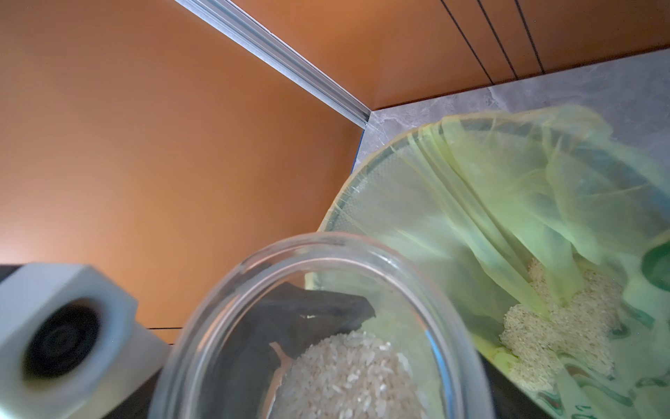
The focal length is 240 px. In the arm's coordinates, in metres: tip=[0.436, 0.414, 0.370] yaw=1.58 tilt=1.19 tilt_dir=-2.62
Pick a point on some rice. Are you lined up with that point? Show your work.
Rice: pixel (352, 380)
Spot straight below the gripper: (540, 337)
Offset right in the picture ~ 0.011 m (as if seen from straight overhead; perspective puts the point's pixel left of the landing spot)
Offset up in the picture ~ -0.012 m
Picture right, in the arm's axes = (cos(yaw), sin(yaw)) = (cos(1.58), sin(1.58)) = (-0.009, 1.000)
Picture up, in the arm's axes = (-sin(yaw), cos(yaw)) = (-1.000, -0.009)
Move = offset right * picture right + offset up * picture up = 0.011 * (-0.009, 1.000) + (-0.012) * (-1.000, -0.009) = (0.012, 0.011) m
Target = tip + move = (0.436, 0.414) + (0.012, 0.011) = (0.448, 0.425) m
Distance to move = sqrt(0.012**2 + 0.011**2) = 0.016 m
Lined up (within 0.02 m)? 0.016 < 0.02, so yes
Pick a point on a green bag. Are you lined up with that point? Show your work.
Green bag: pixel (485, 191)
Spot straight below the gripper: (540, 337)
Offset right in the picture ~ 0.039 m (as if seen from straight overhead; perspective puts the point's pixel left of the landing spot)
Offset up in the picture ~ 0.093 m
Picture right, in the arm's axes = (cos(yaw), sin(yaw)) = (cos(1.58), sin(1.58)) = (-0.009, 1.000)
Picture up, in the arm's axes = (-sin(yaw), cos(yaw)) = (-1.000, -0.009)
Move = offset right * picture right + offset up * picture up = 0.039 * (-0.009, 1.000) + 0.093 * (-1.000, -0.009) = (-0.093, 0.038) m
Target = tip + move = (0.436, 0.414) + (-0.093, 0.038) = (0.343, 0.452) m
Distance to move = sqrt((-0.093)**2 + 0.038**2) = 0.100 m
Lined up (within 0.02 m)? 0.100 >= 0.02, so no
